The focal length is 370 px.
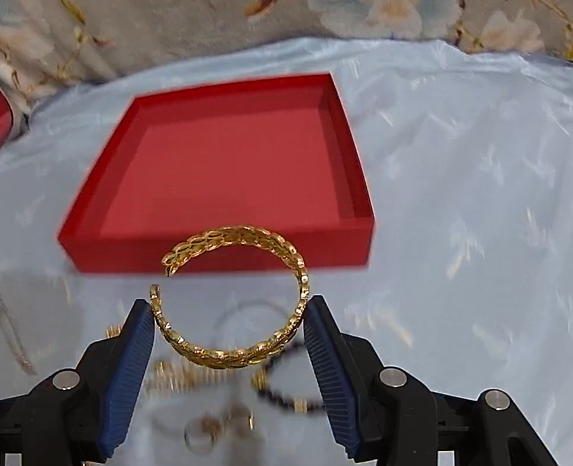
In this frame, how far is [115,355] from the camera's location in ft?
0.260

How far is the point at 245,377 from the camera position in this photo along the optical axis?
0.222m

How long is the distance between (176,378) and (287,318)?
8.6 cm

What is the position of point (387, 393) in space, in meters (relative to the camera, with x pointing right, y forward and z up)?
(0.022, 0.071, -0.034)

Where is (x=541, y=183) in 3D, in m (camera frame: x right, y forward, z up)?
(0.272, 0.317, 0.047)

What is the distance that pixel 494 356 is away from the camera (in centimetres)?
21.4

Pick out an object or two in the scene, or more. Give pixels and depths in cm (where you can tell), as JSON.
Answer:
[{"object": "open red box", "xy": [228, 181], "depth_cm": 35.5}, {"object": "pale blue sheet", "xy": [496, 246], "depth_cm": 27.6}, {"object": "dark beaded bracelet", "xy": [285, 402]}, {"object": "gold cuff bangle", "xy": [232, 294]}]

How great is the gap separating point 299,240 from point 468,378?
0.150m

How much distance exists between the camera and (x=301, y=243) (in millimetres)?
252

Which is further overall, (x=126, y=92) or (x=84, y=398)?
(x=126, y=92)

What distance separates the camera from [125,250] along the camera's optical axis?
256 mm

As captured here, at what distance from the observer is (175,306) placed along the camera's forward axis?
26.2 centimetres

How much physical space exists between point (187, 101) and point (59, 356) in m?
0.324

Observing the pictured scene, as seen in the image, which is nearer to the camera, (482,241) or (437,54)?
(482,241)

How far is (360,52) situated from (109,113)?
36.6 centimetres

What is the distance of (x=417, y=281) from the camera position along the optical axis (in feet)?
0.862

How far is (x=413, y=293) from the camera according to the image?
25.7 cm

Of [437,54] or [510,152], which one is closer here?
[510,152]
